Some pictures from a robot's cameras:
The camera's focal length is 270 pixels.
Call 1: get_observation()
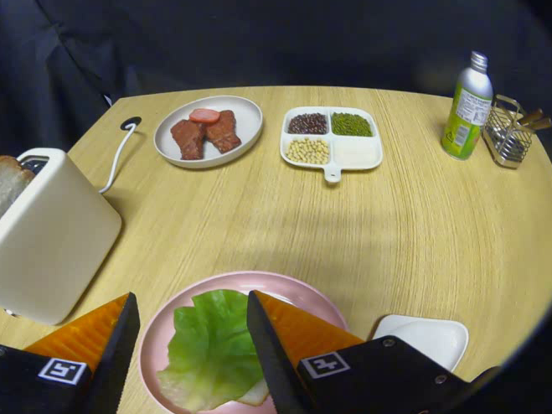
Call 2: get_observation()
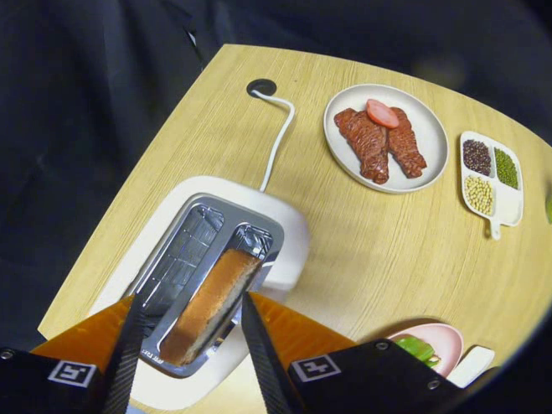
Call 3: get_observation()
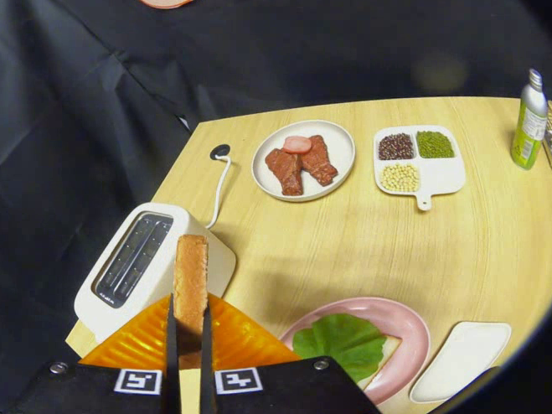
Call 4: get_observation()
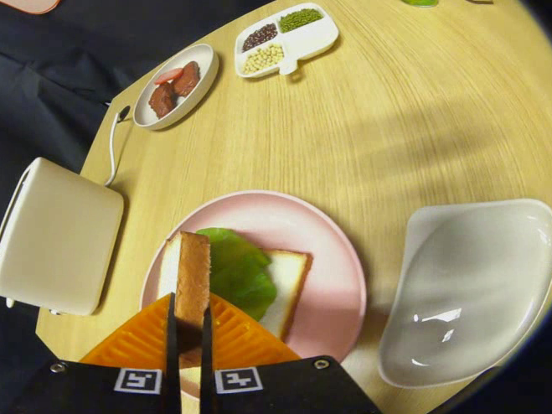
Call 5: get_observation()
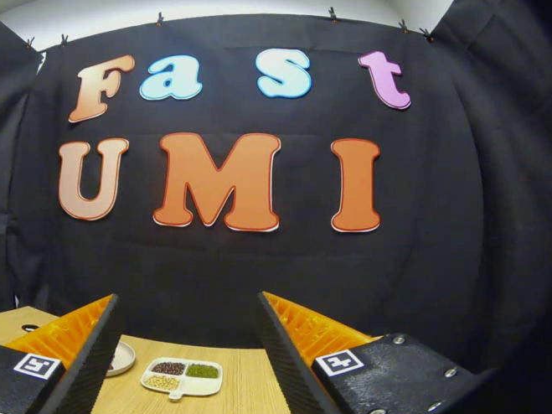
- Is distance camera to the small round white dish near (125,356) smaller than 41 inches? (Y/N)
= Y
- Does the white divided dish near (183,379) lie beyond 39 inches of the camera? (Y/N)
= N
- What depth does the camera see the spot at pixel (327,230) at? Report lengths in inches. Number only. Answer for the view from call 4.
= 7.2
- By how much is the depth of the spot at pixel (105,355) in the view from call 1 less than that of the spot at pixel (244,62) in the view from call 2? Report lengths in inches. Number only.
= 17.7
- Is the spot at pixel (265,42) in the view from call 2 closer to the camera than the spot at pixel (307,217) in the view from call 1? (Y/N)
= N
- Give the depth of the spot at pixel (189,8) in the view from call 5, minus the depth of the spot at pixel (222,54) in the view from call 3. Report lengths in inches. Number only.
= 11.6
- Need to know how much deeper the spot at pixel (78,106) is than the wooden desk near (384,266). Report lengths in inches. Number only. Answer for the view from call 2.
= 9.2
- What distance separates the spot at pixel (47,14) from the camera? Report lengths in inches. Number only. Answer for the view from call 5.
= 37.0
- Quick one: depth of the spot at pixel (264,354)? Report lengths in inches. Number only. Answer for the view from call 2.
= 3.7
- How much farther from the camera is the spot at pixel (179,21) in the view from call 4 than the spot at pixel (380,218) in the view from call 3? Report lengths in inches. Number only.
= 5.2
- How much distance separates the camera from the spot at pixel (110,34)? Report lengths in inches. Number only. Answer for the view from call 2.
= 20.0
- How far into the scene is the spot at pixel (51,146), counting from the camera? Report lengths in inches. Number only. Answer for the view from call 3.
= 26.0
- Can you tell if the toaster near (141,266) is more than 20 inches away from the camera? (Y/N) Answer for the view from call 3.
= N
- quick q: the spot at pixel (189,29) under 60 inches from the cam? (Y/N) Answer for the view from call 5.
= Y
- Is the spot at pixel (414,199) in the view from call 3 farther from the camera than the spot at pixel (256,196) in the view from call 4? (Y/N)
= Y
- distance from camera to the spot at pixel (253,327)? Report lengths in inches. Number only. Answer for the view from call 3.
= 4.4
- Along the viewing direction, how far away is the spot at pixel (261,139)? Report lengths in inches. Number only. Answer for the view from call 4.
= 11.2
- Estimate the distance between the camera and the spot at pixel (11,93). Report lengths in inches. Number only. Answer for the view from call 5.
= 28.2
